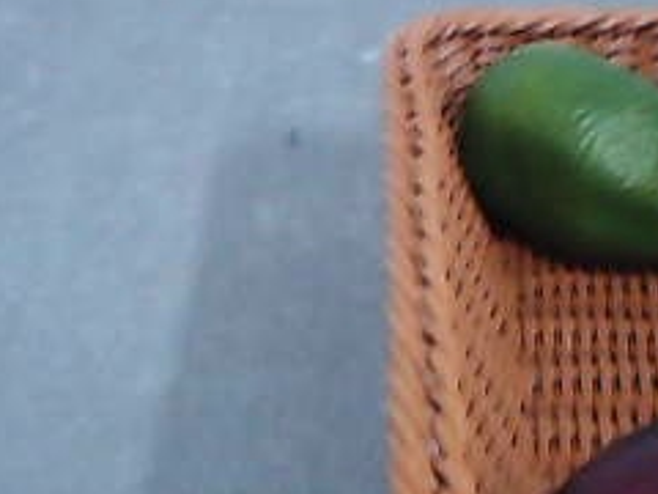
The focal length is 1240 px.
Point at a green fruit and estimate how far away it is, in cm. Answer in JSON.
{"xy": [582, 155], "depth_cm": 34.5}
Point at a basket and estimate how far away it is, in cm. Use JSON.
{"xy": [527, 360], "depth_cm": 33.2}
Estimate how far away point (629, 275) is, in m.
0.368
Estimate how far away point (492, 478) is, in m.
0.250
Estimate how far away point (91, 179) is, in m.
0.436
